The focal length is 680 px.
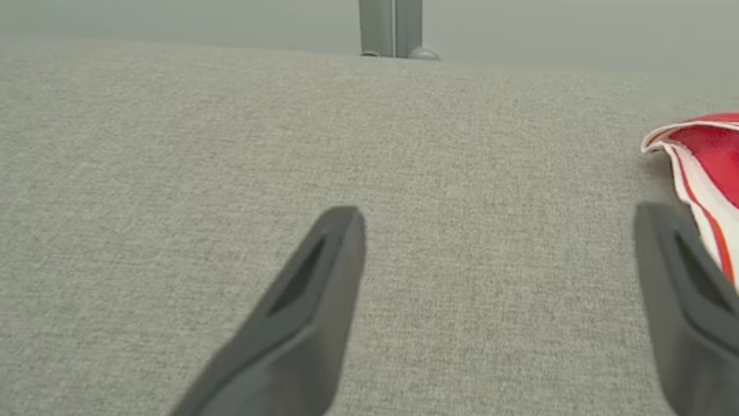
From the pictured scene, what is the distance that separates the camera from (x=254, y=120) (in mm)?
371

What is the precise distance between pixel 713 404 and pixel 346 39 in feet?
2.347

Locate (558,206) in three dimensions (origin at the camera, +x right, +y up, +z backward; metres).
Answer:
(0.086, 0.000, -0.300)

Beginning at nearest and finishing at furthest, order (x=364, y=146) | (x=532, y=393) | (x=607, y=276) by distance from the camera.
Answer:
(x=532, y=393), (x=607, y=276), (x=364, y=146)

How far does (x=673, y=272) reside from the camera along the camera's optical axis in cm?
8.8

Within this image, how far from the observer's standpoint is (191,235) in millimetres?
292

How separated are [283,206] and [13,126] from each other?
0.162m

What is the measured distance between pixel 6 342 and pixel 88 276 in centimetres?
3.6

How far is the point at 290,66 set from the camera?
42.5cm

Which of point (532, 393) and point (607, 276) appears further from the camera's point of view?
point (607, 276)

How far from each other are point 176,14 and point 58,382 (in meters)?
0.605

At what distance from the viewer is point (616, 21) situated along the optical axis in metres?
0.697

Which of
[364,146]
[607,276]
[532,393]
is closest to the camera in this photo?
[532,393]

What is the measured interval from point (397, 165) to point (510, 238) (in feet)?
0.242

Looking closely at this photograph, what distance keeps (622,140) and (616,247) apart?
9.4 centimetres

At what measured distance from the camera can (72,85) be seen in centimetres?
41.0

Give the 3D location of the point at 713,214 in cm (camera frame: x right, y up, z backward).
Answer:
(13.4, -0.3, -24.9)

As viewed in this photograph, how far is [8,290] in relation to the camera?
10.78 inches

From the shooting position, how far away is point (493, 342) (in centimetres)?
24.2

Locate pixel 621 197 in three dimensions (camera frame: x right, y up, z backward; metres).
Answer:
(0.119, 0.005, -0.307)

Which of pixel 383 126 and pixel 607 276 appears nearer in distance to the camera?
pixel 607 276

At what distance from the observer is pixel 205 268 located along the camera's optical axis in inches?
10.91

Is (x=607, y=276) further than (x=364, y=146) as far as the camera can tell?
No
